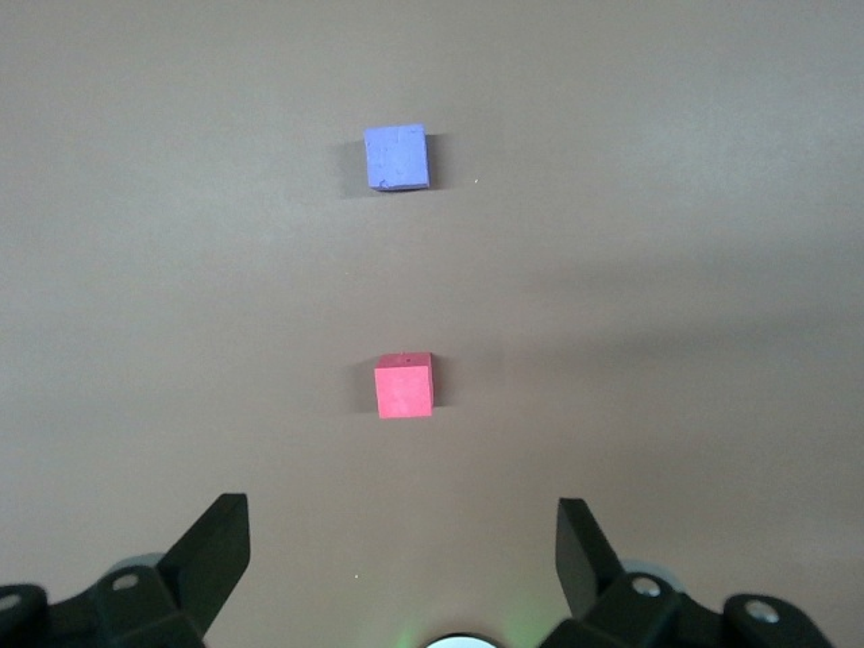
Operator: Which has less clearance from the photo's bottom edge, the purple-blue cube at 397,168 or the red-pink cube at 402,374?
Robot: the red-pink cube
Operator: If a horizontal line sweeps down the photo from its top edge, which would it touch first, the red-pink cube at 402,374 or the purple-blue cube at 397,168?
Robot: the purple-blue cube
